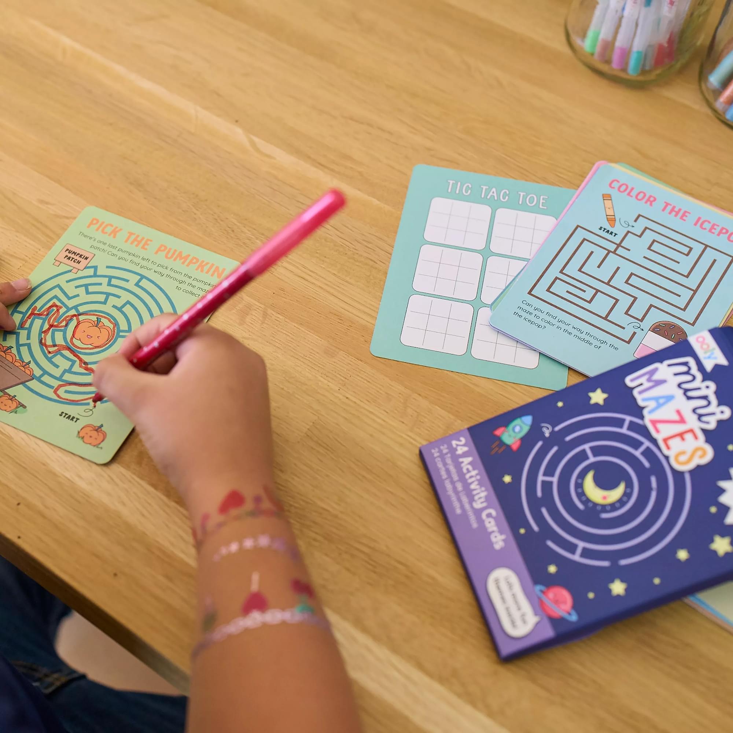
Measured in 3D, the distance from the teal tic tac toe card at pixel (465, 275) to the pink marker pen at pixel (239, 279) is 14.7 cm.
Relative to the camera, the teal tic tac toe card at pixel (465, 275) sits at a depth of 54.4 cm.
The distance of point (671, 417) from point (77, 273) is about 31.2 cm.
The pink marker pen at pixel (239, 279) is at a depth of 44.7 cm.
